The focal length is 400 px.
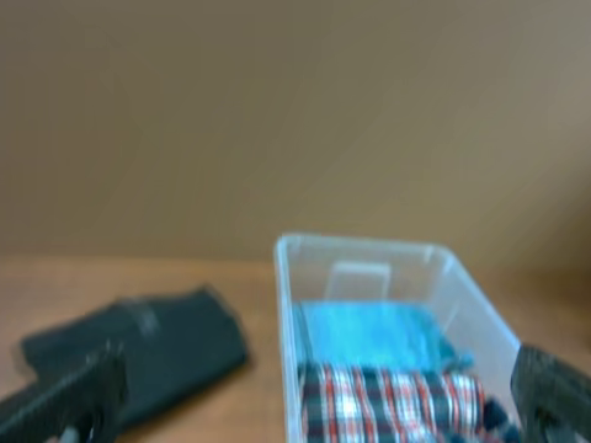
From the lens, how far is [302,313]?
56.2cm

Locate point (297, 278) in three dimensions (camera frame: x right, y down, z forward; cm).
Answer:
(0.4, 8.7, 60.8)

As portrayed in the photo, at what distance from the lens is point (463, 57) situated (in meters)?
0.616

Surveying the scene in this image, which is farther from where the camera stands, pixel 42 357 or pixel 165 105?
pixel 165 105

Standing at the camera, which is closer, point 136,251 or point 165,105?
point 165,105

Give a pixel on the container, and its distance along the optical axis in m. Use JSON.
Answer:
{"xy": [285, 283], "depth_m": 0.483}

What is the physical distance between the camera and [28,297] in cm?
61.2

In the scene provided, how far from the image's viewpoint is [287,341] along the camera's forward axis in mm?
398

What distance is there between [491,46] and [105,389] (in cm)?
70.6

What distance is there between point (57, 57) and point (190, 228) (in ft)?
1.011

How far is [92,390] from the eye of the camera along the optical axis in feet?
0.277

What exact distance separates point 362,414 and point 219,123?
0.450 metres

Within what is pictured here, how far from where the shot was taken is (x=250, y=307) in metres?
0.643

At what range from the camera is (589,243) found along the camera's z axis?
0.851 metres

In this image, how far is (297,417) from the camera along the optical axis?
0.319 metres

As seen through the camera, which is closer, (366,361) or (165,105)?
(366,361)

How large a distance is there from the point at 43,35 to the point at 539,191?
866mm

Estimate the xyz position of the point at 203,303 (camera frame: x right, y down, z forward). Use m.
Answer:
(-0.128, 0.115, 0.572)
